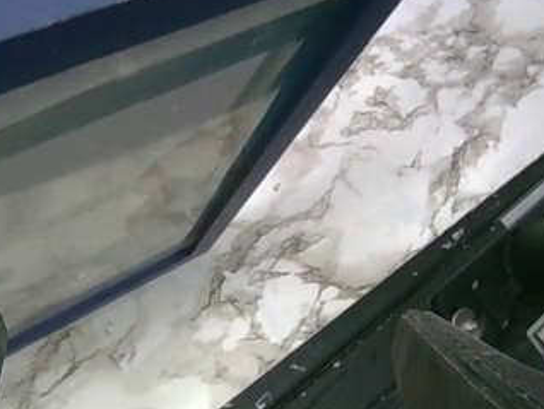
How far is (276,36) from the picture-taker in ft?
0.68

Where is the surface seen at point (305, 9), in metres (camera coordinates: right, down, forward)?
(0.009, -0.056, 0.197)

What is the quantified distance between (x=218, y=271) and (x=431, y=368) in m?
0.37

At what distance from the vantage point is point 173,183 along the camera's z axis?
0.962ft

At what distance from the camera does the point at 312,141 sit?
0.55 meters

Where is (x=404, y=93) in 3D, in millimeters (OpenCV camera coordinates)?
(115, -97, 603)

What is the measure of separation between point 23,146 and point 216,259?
317 millimetres

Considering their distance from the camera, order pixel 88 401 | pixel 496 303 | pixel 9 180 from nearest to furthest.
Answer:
pixel 9 180 < pixel 88 401 < pixel 496 303

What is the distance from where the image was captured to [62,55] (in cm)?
14.6

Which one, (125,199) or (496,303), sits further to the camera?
(496,303)

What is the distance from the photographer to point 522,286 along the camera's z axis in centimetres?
55.7

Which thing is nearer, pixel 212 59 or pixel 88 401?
pixel 212 59

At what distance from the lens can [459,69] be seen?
63.7 centimetres

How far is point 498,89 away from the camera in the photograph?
64.4 centimetres

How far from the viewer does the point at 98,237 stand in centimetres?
30.4

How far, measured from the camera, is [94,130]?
0.20m

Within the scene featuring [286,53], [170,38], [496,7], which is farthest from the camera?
[496,7]

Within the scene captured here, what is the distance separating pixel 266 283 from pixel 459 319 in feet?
0.53

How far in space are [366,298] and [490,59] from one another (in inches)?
11.11

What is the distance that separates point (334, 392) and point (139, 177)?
0.941 ft

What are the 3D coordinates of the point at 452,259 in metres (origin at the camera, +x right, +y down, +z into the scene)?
(0.148, 0.046, 0.561)

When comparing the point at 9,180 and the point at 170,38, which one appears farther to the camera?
the point at 9,180

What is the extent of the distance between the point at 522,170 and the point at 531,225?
0.09 m
